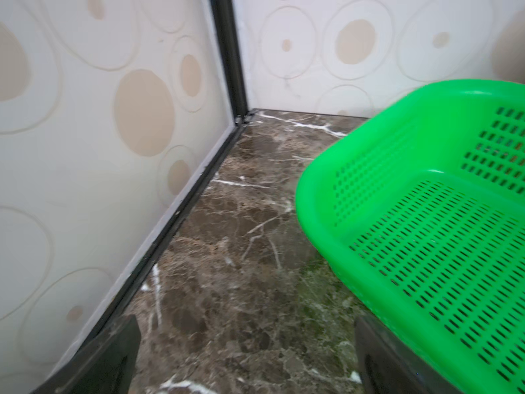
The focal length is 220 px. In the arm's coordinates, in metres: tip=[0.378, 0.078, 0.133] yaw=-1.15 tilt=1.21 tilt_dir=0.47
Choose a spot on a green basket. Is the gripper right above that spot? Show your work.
Green basket: at (432, 200)
Spot straight below the gripper: (266, 371)
Gap right in the picture: about 0.204 m
Gap up in the picture: about 0.145 m
Picture right, in the arm's axes = (cos(yaw), sin(yaw)) = (cos(-1.15), sin(-1.15)) = (0.408, -0.913)
Picture up, in the arm's axes = (-sin(yaw), cos(yaw)) = (0.913, 0.408)
Move = gap right * picture right + gap up * picture up = 0.204 * (0.408, -0.913) + 0.145 * (0.913, 0.408) = (0.216, -0.127) m
Target = tip + move = (0.378, 0.078) + (0.216, -0.127) = (0.594, -0.049) m
Length of the move = sqrt(0.216^2 + (-0.127)^2) = 0.251 m
Lined up (within 0.02 m)? 0.251 >= 0.02, so no
